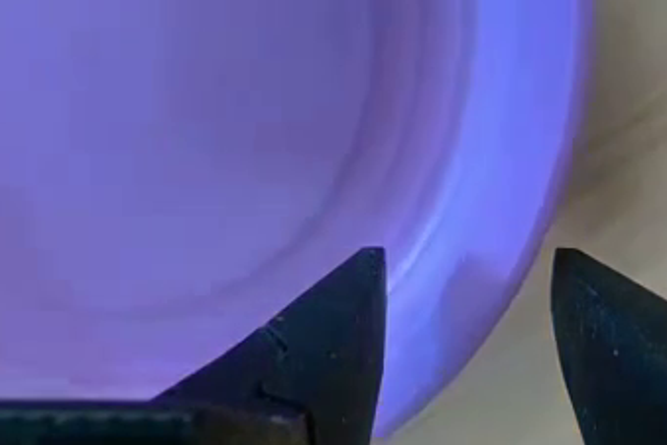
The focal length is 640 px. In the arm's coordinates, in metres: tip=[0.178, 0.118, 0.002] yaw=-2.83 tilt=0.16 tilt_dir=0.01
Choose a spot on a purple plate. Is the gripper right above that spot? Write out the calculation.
Purple plate: pixel (185, 32)
Going straight down, the gripper lands at: (478, 278)
Offset right in the picture ~ -0.054 m
Offset up in the picture ~ 0.041 m
Picture right, in the arm's axes = (cos(yaw), sin(yaw)) = (cos(-2.83), sin(-2.83)) = (-0.952, -0.307)
Picture up, in the arm's axes = (-sin(yaw), cos(yaw)) = (0.307, -0.952)
Move = offset right * picture right + offset up * picture up = -0.054 * (-0.952, -0.307) + 0.041 * (0.307, -0.952) = (0.064, -0.022) m
New position = tip + move = (0.178, 0.118) + (0.064, -0.022) = (0.242, 0.096) m
Length of the move = sqrt(0.064**2 + (-0.022)**2) = 0.068 m
Lined up (within 0.02 m)? 0.068 >= 0.02, so no
